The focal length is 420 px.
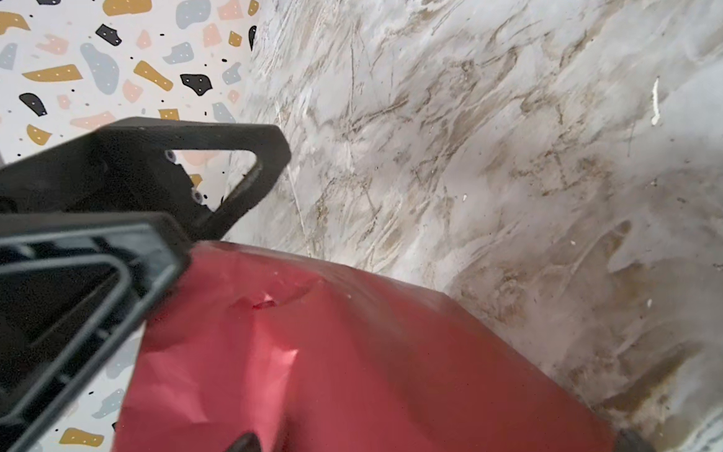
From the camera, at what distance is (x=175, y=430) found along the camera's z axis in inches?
4.52

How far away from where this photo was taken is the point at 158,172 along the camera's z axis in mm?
201

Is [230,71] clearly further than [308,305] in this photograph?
Yes

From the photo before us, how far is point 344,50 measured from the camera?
40.4 centimetres

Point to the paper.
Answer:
(399,393)

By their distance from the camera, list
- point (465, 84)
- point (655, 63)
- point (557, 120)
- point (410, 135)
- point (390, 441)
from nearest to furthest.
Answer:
point (390, 441)
point (655, 63)
point (557, 120)
point (465, 84)
point (410, 135)

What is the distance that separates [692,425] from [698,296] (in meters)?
0.042

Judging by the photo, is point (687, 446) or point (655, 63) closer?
point (687, 446)

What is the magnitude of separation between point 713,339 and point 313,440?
0.134 m

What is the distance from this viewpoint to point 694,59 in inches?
5.52

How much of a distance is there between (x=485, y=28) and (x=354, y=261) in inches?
7.22

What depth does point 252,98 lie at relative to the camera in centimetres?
63.8

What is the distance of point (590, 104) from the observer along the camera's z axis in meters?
0.177

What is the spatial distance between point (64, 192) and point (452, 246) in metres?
0.176

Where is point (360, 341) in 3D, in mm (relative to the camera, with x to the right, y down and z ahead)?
(1, 29, 117)

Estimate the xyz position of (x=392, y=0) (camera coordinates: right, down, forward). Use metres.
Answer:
(0.028, -0.177, 0.345)

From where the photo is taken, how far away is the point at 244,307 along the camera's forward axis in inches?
4.93

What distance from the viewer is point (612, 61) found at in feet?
0.558
